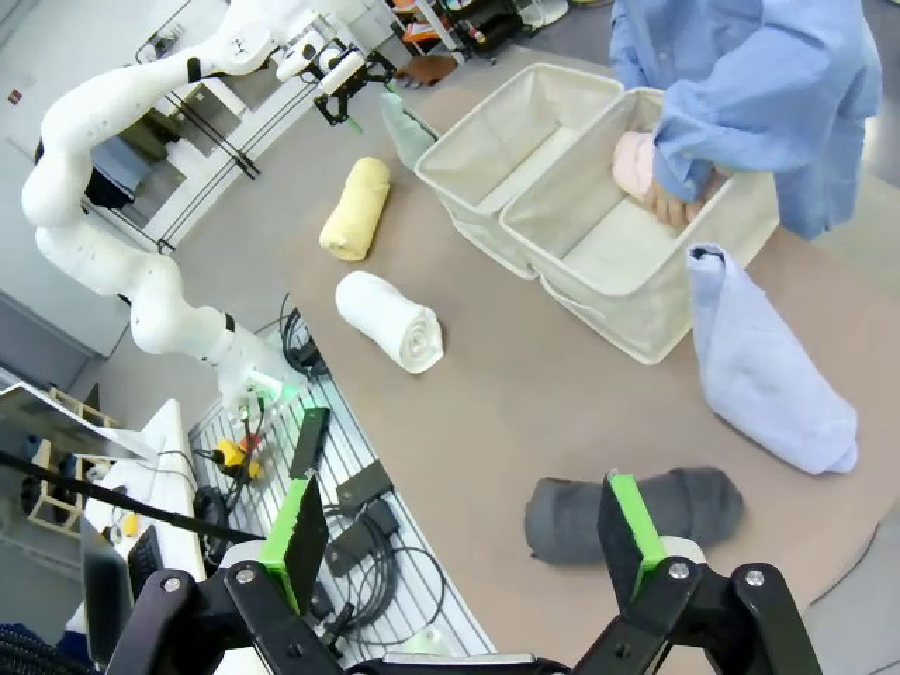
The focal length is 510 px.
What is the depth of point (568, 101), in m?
0.76
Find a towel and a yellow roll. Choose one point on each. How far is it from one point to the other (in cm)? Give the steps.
Towel: at (761, 380), depth ≈ 39.9 cm
Yellow roll: at (348, 231), depth ≈ 88.9 cm
Gap across the image ≈ 52.1 cm
Depth gap = 88.9 - 39.9 = 49.0 cm
Straight-line distance = √(gap across the image² + depth gap²) = √(52.1² + 49.0²) = 71.5 cm
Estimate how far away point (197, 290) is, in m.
3.32
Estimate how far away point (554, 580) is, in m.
0.50
